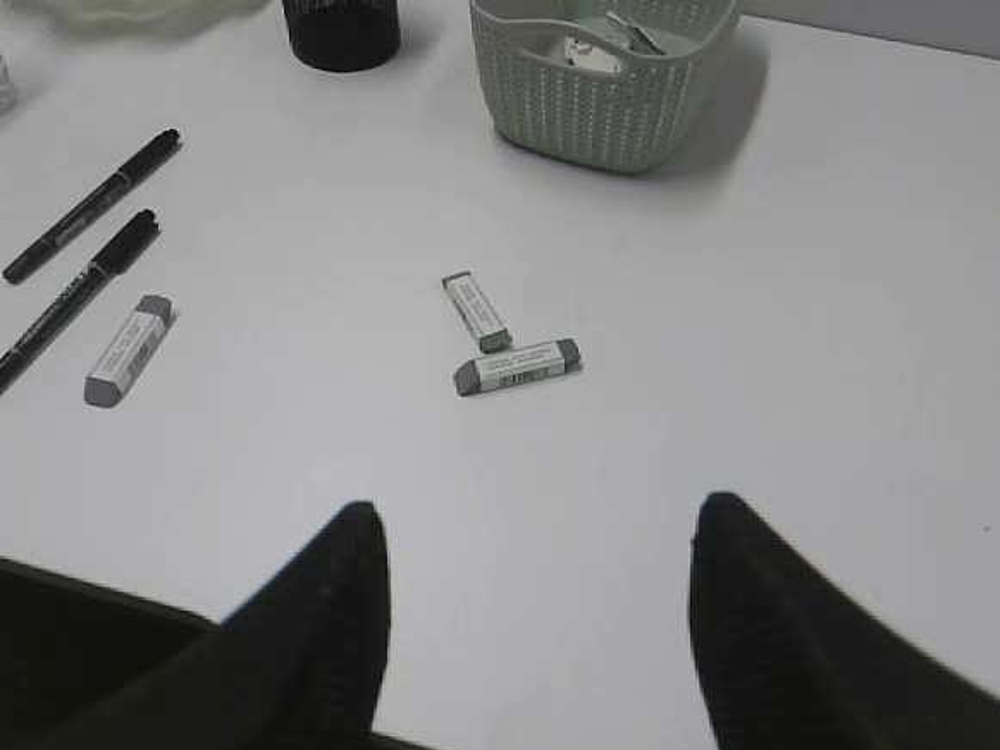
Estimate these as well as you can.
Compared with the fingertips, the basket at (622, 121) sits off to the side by 2 inches right.
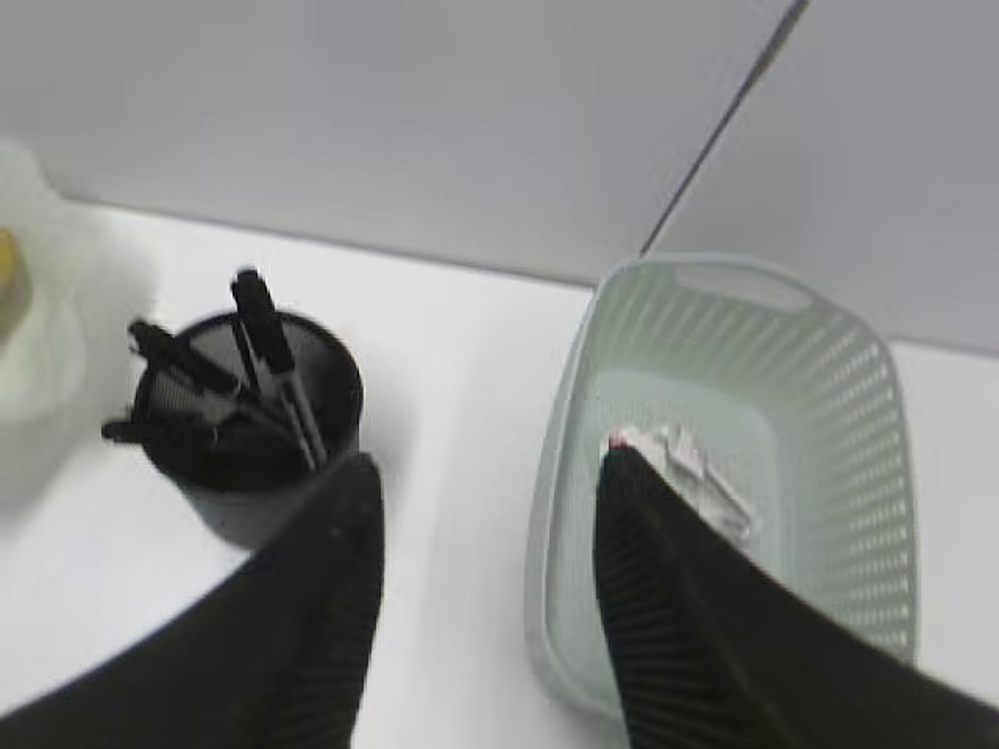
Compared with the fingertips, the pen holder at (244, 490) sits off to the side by 3 inches left.
